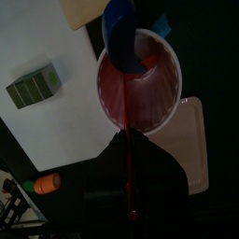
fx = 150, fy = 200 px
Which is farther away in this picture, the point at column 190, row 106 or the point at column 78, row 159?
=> the point at column 78, row 159
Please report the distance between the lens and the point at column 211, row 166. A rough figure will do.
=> 35 cm
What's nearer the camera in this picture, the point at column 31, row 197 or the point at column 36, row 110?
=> the point at column 36, row 110
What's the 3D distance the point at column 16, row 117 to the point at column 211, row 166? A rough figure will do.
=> 49 cm
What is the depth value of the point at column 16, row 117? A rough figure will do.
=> 36 cm
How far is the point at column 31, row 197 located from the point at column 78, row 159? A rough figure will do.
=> 27 cm
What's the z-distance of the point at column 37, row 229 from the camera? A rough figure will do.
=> 59 cm
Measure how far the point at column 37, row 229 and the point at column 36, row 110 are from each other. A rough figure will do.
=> 45 cm
